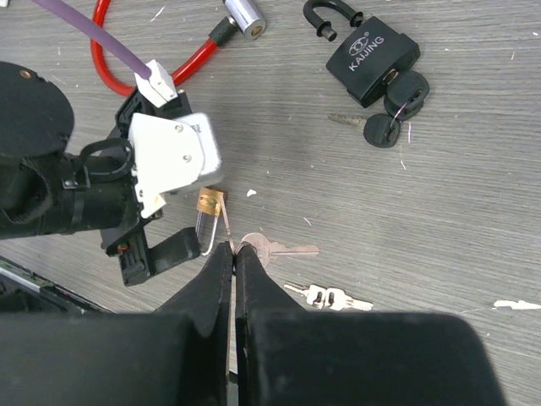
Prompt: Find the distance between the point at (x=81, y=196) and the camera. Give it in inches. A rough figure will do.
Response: 9in.

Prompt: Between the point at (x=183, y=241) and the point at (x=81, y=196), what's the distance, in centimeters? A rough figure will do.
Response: Best guess: 8cm.

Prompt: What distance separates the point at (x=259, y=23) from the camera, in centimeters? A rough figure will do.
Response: About 34cm from the camera.

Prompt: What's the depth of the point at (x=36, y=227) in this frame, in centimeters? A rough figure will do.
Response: The depth is 22cm.

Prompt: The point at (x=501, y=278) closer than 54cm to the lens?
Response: yes

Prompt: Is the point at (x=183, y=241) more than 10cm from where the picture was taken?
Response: yes

